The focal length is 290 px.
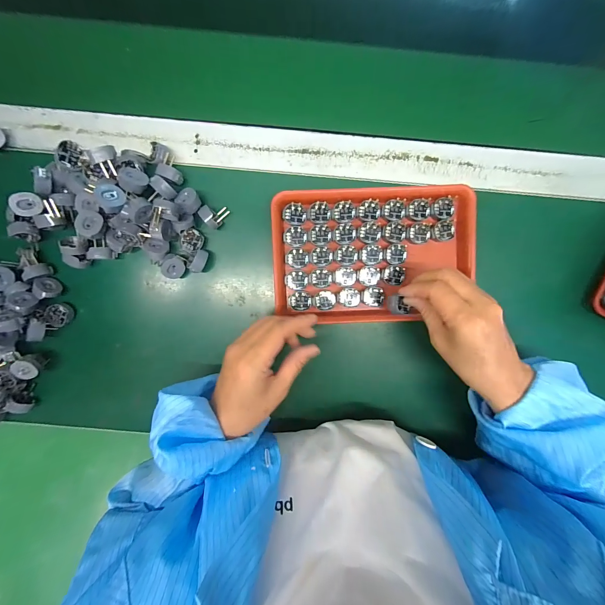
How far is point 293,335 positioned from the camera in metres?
0.312

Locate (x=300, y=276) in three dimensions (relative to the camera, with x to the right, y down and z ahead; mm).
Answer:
(-2, -32, 356)

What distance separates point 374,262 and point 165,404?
273 millimetres

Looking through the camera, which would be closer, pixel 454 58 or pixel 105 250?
pixel 105 250

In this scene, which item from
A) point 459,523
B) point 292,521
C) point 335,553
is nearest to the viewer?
point 459,523

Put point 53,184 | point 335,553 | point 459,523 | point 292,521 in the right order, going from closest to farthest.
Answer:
1. point 459,523
2. point 335,553
3. point 292,521
4. point 53,184

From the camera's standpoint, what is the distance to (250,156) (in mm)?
349

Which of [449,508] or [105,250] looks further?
[105,250]

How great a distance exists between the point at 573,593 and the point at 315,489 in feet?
0.585

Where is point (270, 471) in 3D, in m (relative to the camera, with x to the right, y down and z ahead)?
(-0.030, 0.160, 0.275)

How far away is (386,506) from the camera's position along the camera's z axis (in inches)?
9.40

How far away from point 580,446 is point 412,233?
0.253 metres

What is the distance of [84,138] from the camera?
347 mm

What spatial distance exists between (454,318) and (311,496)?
205 mm

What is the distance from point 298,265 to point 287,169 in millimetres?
117

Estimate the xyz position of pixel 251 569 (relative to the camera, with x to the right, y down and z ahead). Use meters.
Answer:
(-0.035, 0.185, 0.201)

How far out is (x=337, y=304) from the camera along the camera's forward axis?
0.359 meters

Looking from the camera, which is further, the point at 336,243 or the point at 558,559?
the point at 336,243

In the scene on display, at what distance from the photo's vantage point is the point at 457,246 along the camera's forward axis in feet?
1.173

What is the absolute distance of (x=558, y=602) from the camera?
177 millimetres

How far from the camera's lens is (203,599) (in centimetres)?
17.4

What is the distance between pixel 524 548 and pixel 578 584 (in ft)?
0.100

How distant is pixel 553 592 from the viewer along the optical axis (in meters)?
0.182
